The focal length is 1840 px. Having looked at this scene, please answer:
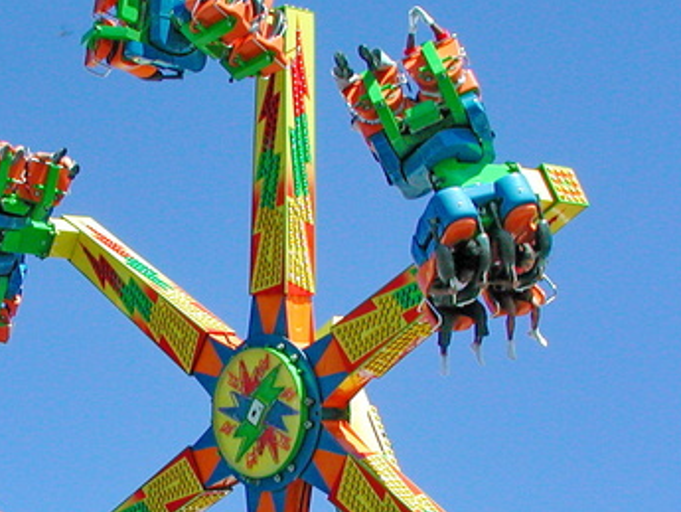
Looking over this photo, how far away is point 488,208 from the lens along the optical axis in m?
14.5

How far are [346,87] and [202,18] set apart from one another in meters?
2.98

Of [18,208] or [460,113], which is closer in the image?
[460,113]

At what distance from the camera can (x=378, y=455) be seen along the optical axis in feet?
54.4

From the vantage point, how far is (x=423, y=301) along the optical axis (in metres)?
14.7

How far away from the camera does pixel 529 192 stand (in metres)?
14.4

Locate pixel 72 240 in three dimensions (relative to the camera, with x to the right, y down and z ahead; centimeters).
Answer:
(-296, -18, 2020)

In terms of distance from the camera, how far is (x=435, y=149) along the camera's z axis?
591 inches

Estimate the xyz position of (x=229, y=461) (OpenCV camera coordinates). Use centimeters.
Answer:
(-107, 200, 1785)

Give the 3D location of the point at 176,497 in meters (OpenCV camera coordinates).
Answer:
(-1.64, 2.42, 18.43)

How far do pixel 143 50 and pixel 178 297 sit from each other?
101 inches

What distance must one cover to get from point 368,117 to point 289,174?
9.90 feet

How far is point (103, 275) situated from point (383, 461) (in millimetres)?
4798

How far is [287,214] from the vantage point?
18228mm

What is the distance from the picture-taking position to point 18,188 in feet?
65.2

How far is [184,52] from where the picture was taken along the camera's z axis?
1904 cm

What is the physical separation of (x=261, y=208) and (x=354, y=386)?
98.0 inches

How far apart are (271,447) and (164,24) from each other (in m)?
4.53

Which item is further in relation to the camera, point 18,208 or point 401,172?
point 18,208

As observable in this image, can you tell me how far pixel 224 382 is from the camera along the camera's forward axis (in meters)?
18.1

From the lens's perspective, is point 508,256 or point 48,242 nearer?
point 508,256
